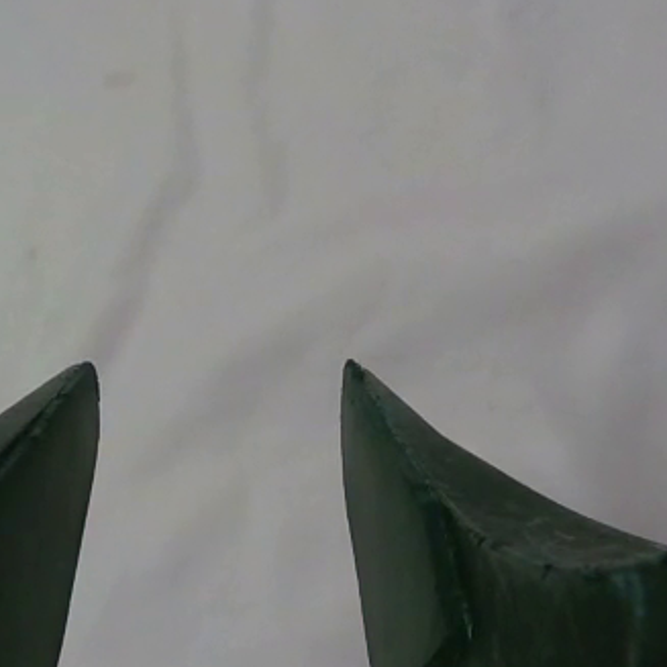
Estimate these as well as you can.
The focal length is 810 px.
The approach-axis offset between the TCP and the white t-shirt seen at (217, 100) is 16.9cm.
